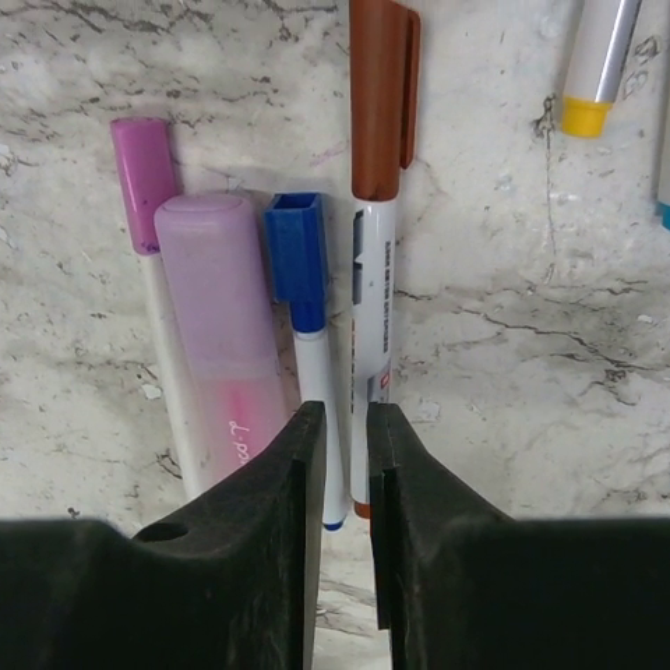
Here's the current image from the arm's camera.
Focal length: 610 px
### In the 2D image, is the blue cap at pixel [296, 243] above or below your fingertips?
above

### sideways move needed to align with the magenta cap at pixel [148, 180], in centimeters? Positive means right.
-4.6

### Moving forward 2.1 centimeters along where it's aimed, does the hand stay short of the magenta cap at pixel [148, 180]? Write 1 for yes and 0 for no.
1

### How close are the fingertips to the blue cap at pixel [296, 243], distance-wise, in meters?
0.043

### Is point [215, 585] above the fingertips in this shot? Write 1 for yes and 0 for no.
0

